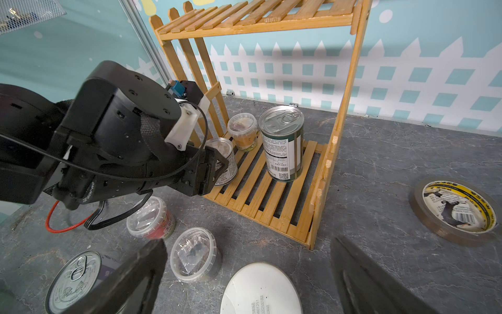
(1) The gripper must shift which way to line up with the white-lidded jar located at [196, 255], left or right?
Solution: left
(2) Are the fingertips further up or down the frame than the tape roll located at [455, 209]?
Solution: down
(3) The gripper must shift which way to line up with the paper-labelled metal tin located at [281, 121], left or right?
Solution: right
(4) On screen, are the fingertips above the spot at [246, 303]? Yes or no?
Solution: yes
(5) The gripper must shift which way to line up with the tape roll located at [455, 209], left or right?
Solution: right
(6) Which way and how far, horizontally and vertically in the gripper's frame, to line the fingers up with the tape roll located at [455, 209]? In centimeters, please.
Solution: 32.1 to the right; 10.8 down
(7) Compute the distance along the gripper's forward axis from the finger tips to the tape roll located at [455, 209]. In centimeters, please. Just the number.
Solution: 14.6
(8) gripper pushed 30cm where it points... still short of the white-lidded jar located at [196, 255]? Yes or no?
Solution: no
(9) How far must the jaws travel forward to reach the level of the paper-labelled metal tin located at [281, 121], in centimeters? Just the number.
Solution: 23.1
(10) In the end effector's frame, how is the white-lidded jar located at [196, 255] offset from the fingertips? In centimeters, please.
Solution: 7.9 to the left; 16.1 down; 10.9 forward
